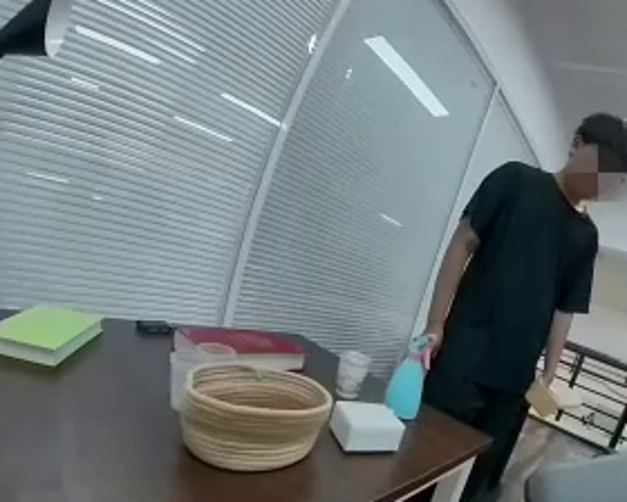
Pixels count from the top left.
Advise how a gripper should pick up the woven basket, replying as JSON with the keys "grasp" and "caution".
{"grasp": "pinch the rim from above with one finger inside and one outside", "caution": "use gentle force so the woven side does not bend"}
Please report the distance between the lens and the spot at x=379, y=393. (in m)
about 0.763 metres
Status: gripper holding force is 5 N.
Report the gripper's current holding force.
The gripper's holding force is 5 N.
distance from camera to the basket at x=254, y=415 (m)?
about 0.372 metres
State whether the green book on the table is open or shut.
Shut
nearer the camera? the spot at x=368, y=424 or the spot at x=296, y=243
the spot at x=368, y=424
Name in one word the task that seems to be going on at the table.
Tidying
